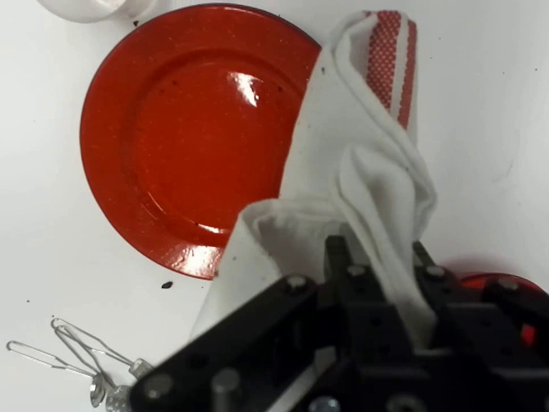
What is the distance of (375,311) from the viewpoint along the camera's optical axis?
10.1 centimetres

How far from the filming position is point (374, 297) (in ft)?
0.372

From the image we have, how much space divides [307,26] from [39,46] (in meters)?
0.243

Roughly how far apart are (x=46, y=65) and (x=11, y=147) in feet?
0.297

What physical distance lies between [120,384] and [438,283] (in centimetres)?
50.6

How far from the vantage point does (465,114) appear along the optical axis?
39.9 centimetres

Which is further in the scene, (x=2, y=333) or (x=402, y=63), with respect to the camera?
(x=2, y=333)

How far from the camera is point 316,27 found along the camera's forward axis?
1.239 ft

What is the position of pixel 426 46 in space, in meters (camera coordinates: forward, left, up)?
(0.380, -0.139, 0.147)

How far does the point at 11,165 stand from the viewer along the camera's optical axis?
0.427 metres

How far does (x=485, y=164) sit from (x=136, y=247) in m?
0.361

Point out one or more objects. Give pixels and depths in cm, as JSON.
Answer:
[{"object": "plate", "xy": [199, 137], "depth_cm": 40.5}, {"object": "towel", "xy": [351, 131], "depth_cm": 15.2}]

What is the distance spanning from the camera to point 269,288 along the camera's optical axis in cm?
11.8

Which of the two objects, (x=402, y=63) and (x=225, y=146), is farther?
(x=225, y=146)

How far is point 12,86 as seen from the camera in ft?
1.315

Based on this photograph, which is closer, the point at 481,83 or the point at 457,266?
the point at 481,83

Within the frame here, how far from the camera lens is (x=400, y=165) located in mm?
147

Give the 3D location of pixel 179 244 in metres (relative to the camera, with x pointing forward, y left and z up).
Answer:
(0.432, 0.097, -0.039)
